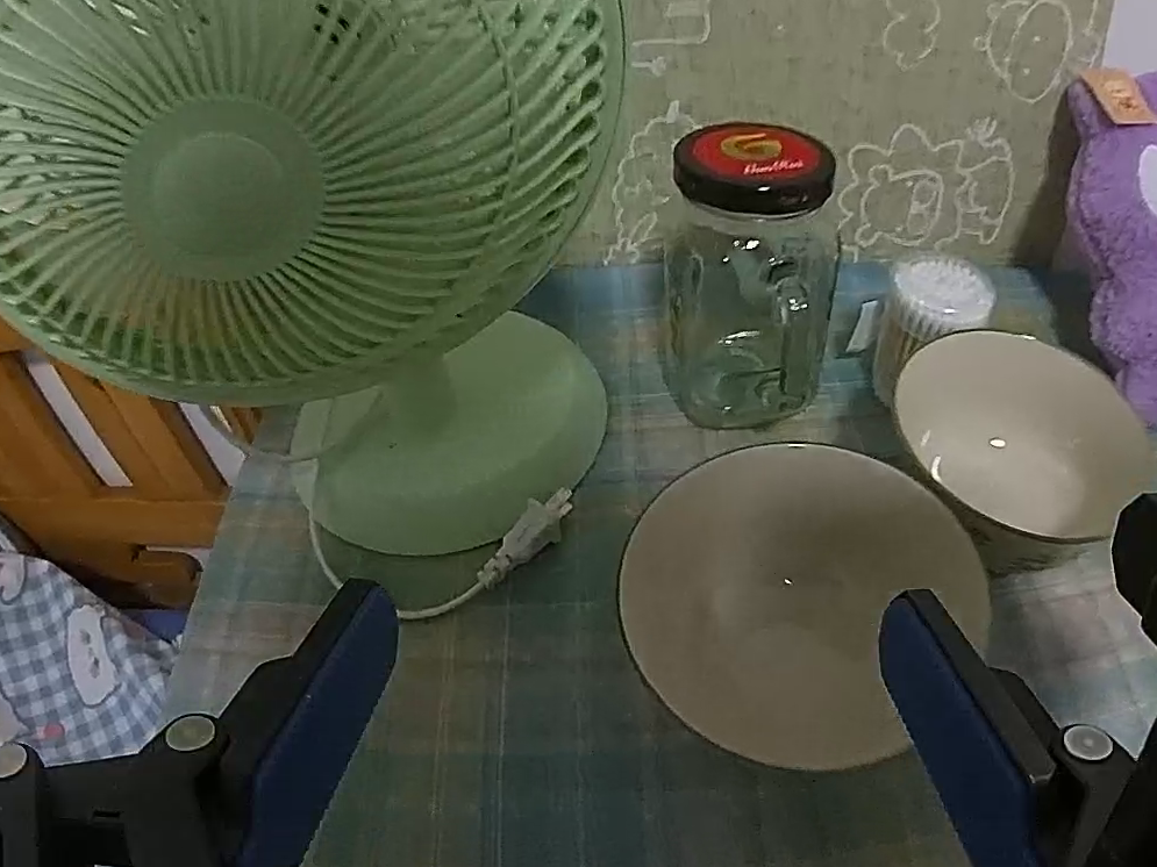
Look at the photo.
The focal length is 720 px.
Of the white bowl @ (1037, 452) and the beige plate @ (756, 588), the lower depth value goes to the beige plate.
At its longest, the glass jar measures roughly fifteen centimetres.
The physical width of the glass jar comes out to eight centimetres.
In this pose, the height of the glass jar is fourteen centimetres.
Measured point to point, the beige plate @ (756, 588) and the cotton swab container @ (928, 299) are seventeen centimetres apart.
